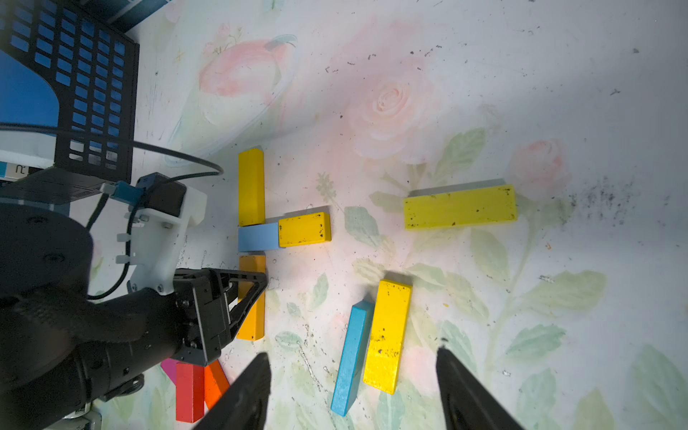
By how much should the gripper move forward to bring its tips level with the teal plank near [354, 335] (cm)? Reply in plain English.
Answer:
Depth-wise, along the approach, the teal plank near [354, 335] lies in front of the fingers by 9.1 cm.
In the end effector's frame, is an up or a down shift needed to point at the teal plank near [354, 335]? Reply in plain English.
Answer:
To aim directly at the teal plank near [354, 335], the end effector must shift, in its own frame, down.
